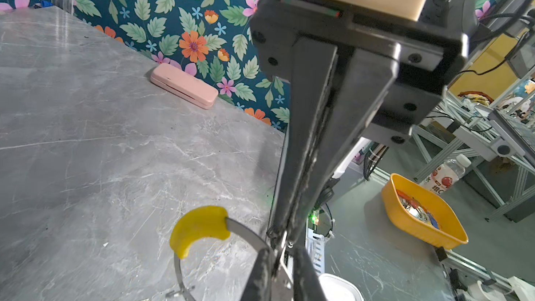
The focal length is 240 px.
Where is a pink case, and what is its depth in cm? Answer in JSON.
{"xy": [169, 77], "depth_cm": 62.4}
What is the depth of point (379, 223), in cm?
66.6
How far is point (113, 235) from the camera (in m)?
0.353
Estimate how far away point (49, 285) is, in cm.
28.6
